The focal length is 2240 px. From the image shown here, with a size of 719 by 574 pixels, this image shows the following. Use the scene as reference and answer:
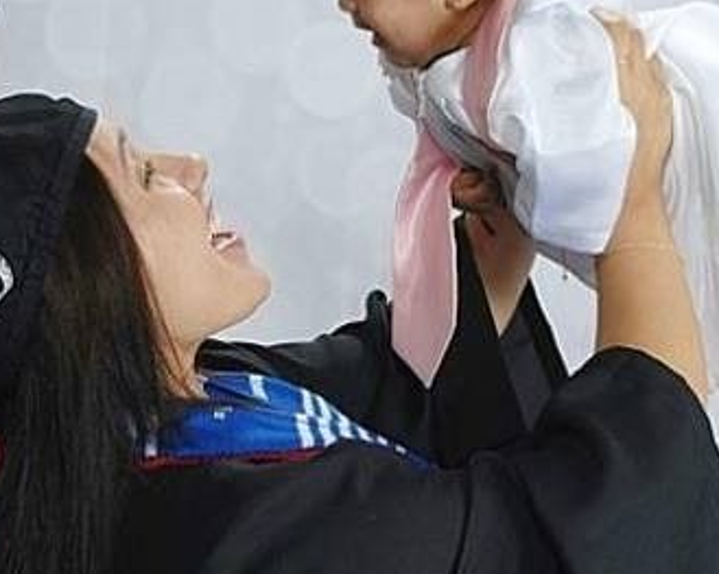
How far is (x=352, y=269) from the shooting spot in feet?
6.07

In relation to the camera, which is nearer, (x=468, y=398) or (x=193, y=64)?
(x=468, y=398)

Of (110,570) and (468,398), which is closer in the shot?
(110,570)

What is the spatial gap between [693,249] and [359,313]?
1.76ft

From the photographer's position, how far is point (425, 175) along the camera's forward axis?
140cm

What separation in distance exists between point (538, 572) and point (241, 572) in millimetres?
149

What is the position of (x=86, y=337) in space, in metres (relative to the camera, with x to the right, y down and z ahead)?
(-0.14, 0.03, 1.18)

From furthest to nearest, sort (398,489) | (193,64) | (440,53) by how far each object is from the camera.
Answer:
(193,64)
(440,53)
(398,489)

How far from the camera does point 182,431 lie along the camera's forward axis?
1.21m

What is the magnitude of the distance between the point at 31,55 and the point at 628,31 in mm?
620

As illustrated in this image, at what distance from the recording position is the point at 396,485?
3.72 feet

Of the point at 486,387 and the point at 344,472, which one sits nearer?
the point at 344,472

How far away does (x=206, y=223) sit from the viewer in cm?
126

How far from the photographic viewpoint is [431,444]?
1441 mm

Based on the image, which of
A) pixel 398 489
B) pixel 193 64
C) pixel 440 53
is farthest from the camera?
pixel 193 64

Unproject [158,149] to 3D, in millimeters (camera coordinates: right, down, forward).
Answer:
(-159, -109, 1774)

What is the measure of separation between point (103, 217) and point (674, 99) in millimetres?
358

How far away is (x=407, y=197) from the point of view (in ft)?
4.59

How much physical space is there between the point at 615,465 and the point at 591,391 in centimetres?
5

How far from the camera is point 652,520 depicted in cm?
113

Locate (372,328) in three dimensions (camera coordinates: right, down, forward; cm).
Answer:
(1, 3, 150)

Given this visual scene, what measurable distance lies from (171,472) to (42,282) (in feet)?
0.39

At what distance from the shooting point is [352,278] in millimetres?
1851
